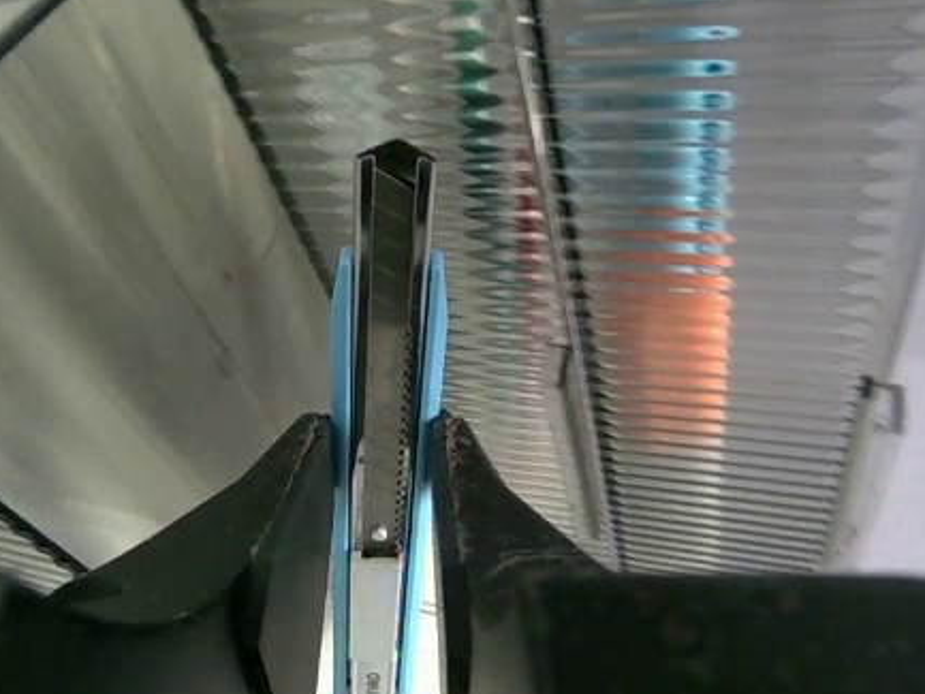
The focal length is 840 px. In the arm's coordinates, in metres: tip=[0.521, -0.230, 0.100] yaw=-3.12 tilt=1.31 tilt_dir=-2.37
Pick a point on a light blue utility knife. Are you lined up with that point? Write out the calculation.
Light blue utility knife: at (383, 376)
Going straight down, the gripper lands at: (29, 398)
Error right in the image: about -0.019 m, after correcting for the viewing angle (in raw pixels, the point is right of the landing spot)
Error up in the image: about 0.015 m
Image right, in the arm's axes = (cos(yaw), sin(yaw)) = (cos(-3.12), sin(-3.12)) = (-1.000, -0.022)
Image up, in the arm's axes = (-sin(yaw), cos(yaw)) = (0.022, -1.000)
Move = error right * image right + error up * image up = -0.019 * (-1.000, -0.022) + 0.015 * (0.022, -1.000) = (0.019, -0.015) m
New position = tip + move = (0.521, -0.230) + (0.019, -0.015) = (0.540, -0.245) m
Length of the move = sqrt(0.019^2 + (-0.015)^2) = 0.024 m
Lined up (within 0.02 m)? 0.024 >= 0.02, so no
